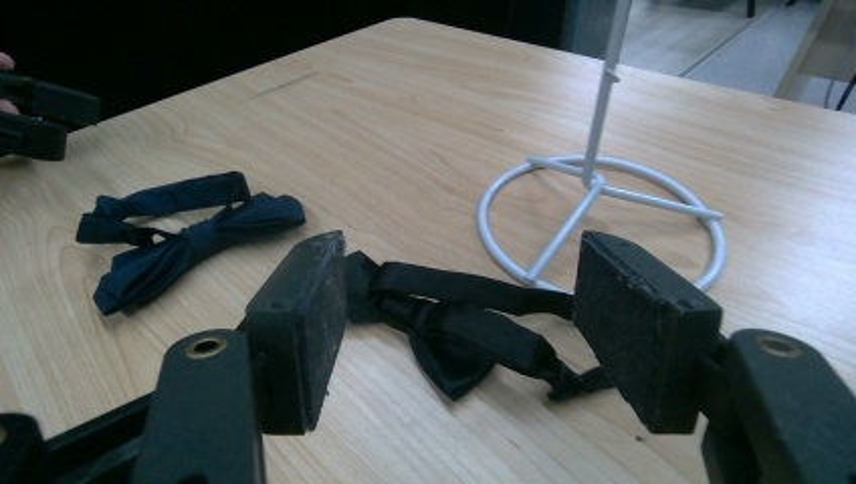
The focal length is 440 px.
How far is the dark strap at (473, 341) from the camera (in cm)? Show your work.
Real size ≈ 5.0 cm
Opposite edges: (463, 394), (486, 279)
Size in pixels = √((486 - 463)² + (394 - 279)²) = 117 px
Depth = focal length · real size / size in pixels = 440 · 5.0 / 117 = 18.8 cm
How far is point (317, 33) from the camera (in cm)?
122.0
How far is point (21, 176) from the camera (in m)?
0.338
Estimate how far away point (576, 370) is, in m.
0.189
